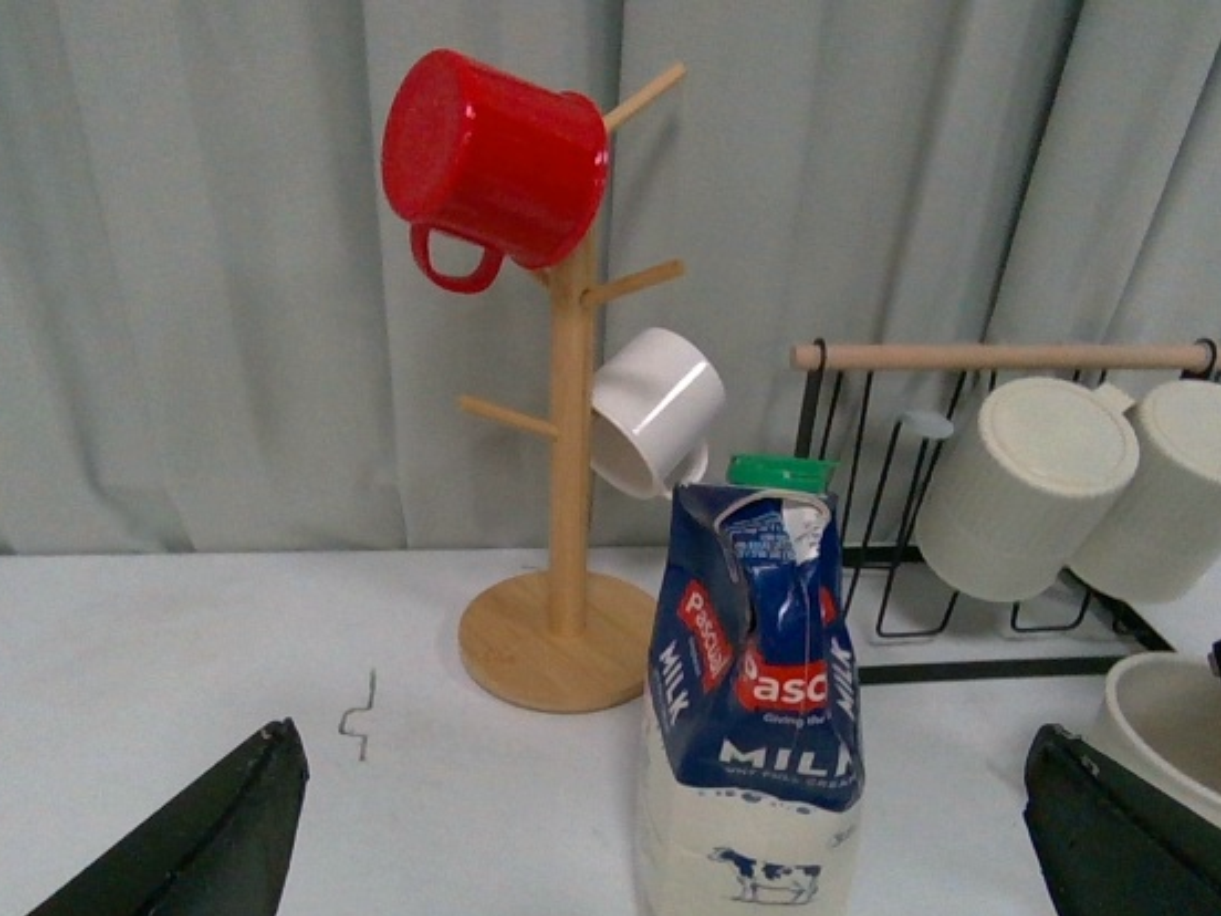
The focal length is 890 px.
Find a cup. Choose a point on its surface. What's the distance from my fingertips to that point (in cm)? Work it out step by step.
Where the fingertips would meet: pixel (645, 731), depth ≈ 10.2 cm
Cup: pixel (492, 155), depth ≈ 32.7 cm
Forward = object depth − fingertip depth = 32.7 − 10.2 = 22.5 cm
Right of the fingertips ≈ -3.7 cm
Down from the fingertips ≈ -16.6 cm
Straight-line distance = √(forward² + right² + down²) = √(22.5² + (-3.7)² + (-16.6)²) = 28.2 cm
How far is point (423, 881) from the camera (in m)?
0.381
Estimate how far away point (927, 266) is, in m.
0.497
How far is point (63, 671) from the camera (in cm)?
49.8
